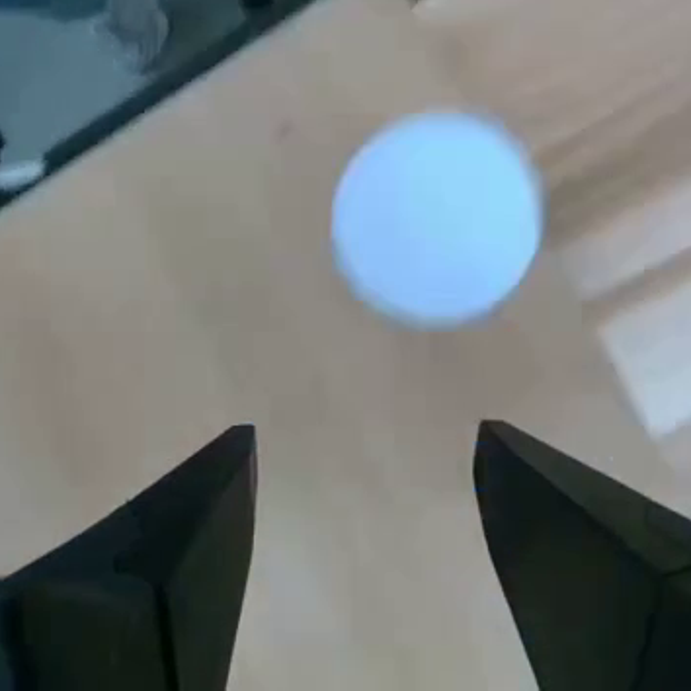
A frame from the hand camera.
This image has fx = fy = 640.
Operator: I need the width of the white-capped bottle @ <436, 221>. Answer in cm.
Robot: 2.6
